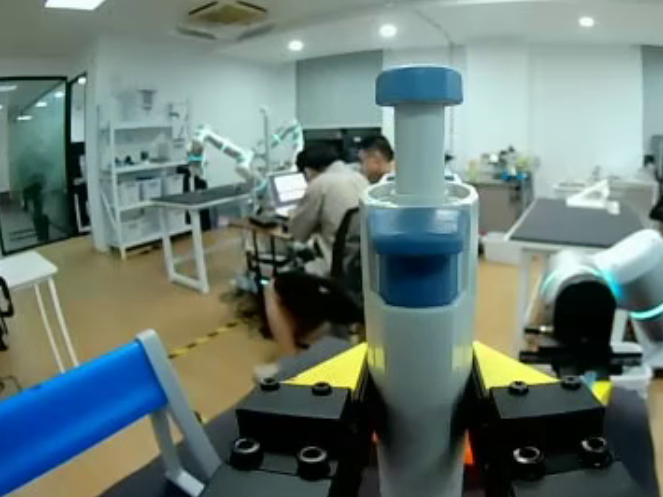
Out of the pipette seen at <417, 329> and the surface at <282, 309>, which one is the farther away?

The more distant is the surface at <282, 309>.

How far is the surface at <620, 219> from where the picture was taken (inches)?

It's 71.6 inches away.

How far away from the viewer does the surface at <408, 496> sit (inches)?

Close to 3.9 inches.

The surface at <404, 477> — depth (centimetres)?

It's roughly 9.8 centimetres from the lens.

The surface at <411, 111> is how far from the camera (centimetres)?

7.9 centimetres from the camera.

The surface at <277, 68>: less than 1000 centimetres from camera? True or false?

True

